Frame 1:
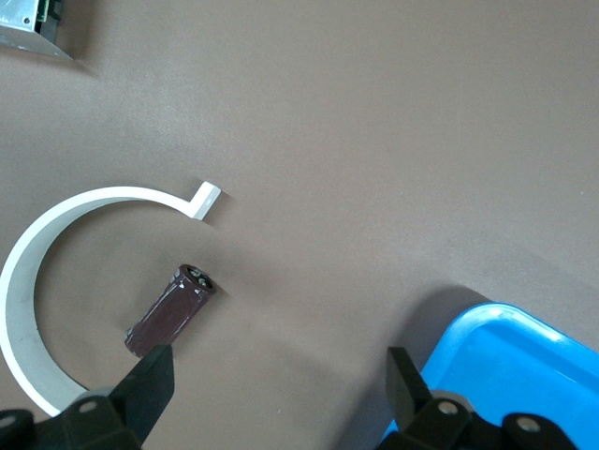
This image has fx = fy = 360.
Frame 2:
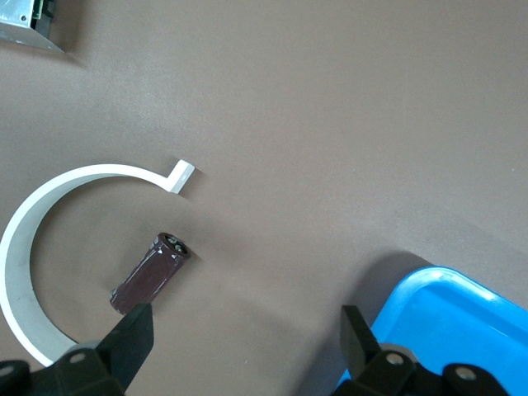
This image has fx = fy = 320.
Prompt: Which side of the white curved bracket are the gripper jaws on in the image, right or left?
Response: right

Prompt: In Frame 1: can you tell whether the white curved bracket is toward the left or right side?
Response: left

